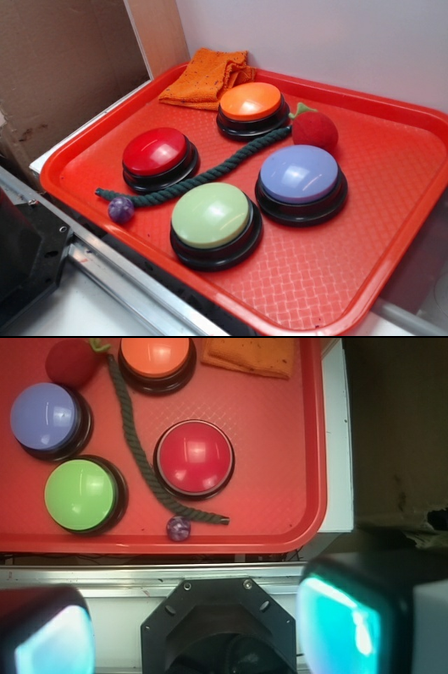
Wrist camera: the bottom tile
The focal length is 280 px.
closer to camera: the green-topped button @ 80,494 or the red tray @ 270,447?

The green-topped button.

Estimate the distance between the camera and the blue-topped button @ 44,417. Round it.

0.25 m.

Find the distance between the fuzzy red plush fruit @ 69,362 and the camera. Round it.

0.26 m.

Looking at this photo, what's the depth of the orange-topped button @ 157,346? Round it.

0.27 m.

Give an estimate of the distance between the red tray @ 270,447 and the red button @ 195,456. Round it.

0.09 m.

